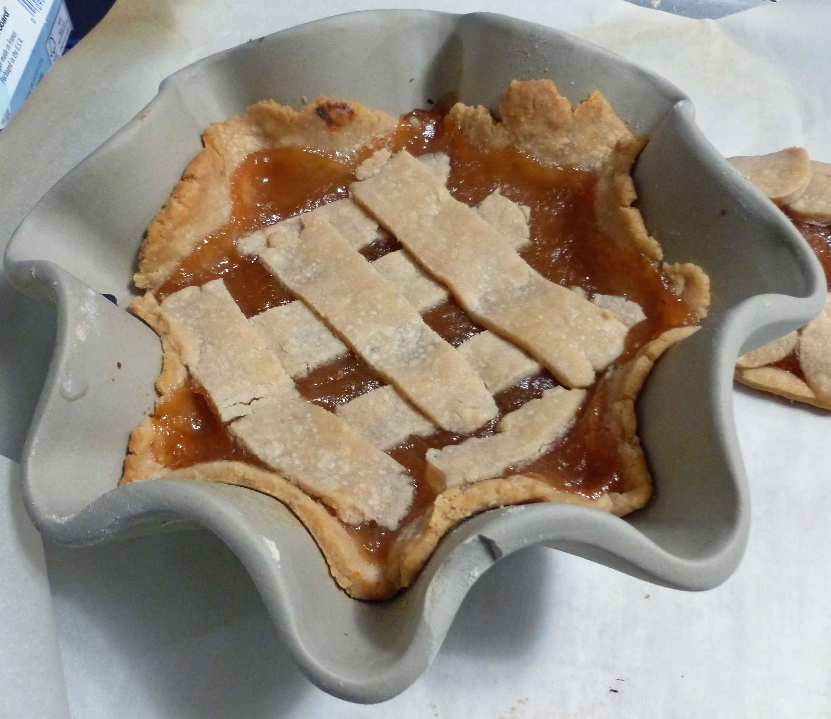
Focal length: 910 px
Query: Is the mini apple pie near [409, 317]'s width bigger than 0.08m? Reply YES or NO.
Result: YES
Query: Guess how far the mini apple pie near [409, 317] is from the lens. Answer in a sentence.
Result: The mini apple pie near [409, 317] appears at a camera distance of 0.217m.
